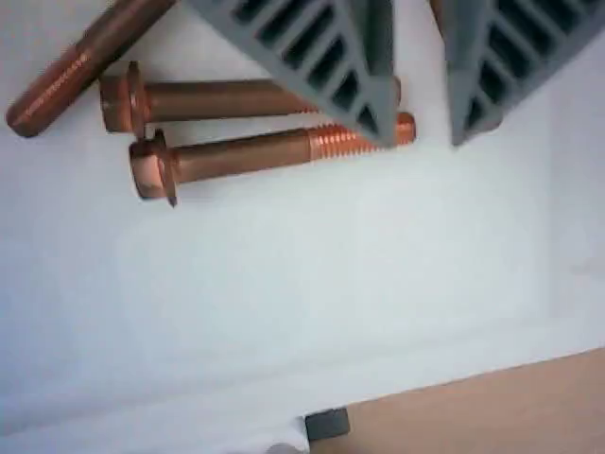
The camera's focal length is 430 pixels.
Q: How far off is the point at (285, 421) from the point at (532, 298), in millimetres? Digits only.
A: 135
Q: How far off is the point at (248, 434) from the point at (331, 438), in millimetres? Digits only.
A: 41
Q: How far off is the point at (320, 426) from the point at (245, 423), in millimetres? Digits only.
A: 37
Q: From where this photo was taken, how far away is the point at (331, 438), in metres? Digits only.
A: 0.211
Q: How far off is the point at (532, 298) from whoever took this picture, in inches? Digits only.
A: 8.4
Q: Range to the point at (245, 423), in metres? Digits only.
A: 0.206
